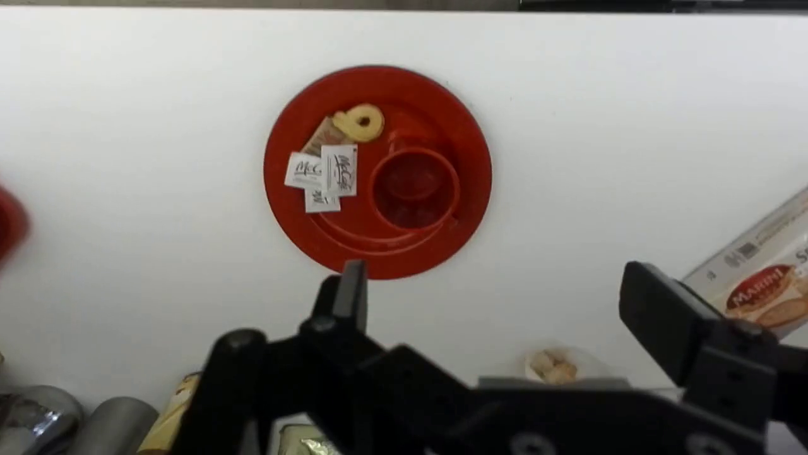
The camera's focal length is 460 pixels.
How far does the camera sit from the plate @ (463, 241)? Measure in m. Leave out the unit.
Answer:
0.542
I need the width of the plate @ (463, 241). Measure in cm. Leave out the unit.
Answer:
26.0
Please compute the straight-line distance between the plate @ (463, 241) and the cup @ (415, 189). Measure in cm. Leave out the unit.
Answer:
8.3
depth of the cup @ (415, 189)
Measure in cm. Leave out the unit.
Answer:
52.9
